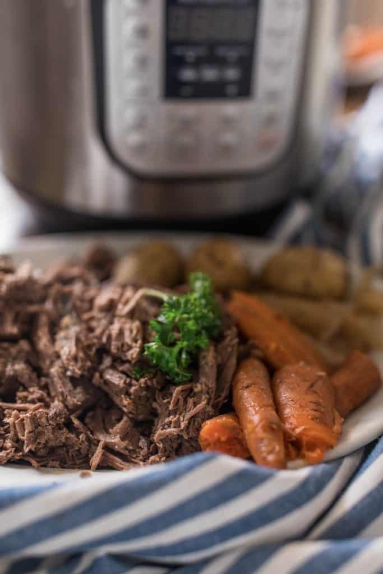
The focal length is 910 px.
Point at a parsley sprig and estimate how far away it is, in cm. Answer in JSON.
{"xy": [183, 328], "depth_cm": 53.8}
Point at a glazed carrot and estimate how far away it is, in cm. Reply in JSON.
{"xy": [258, 413], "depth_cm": 50.3}
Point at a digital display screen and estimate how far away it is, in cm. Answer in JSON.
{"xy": [211, 24], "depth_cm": 63.4}
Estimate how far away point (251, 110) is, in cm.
67.6
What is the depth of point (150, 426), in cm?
53.5
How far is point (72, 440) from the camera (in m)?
0.519
